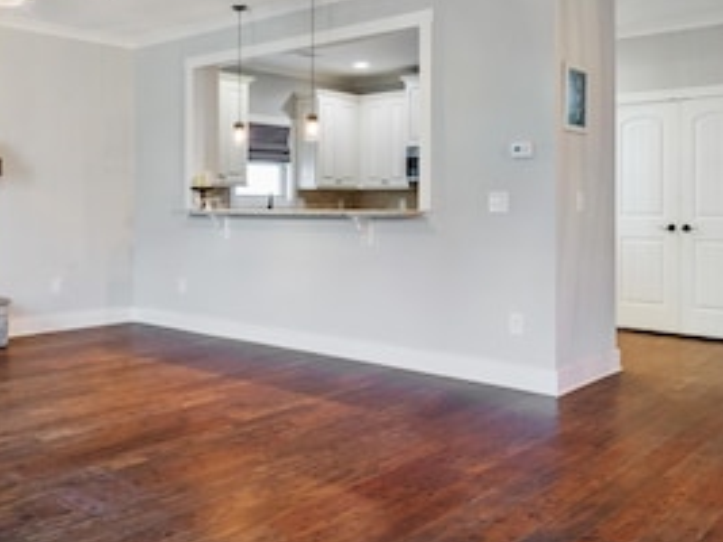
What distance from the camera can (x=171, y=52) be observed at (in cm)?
678

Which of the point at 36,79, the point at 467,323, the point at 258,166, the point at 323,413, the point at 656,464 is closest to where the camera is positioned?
the point at 656,464

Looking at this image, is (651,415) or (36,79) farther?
(36,79)

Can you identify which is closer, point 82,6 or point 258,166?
point 82,6

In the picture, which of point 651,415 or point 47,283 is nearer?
point 651,415

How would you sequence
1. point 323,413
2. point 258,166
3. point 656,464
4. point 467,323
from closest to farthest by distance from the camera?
point 656,464, point 323,413, point 467,323, point 258,166

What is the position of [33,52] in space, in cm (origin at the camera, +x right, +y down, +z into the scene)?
(-275, -183, 633)

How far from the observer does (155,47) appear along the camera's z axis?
6.91m

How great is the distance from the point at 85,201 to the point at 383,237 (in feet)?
9.46

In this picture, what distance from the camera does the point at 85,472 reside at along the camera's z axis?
3288mm

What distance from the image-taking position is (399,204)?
896cm

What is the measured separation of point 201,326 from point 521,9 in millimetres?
3612

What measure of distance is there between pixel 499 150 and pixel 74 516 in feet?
10.6

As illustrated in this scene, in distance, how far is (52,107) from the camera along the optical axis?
651 cm

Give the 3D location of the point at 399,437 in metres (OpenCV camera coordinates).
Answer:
(0.16, 0.78, 3.93)

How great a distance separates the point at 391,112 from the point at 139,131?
3.03 meters

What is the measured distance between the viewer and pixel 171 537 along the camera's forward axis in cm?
273

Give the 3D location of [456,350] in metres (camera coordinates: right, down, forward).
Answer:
(0.57, 0.49, 5.22)

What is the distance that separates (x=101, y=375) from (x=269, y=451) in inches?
73.7

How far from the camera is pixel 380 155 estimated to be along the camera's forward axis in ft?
29.6

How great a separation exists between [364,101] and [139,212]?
318 centimetres

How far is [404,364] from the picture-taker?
5448 millimetres

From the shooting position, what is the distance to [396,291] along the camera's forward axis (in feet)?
18.0
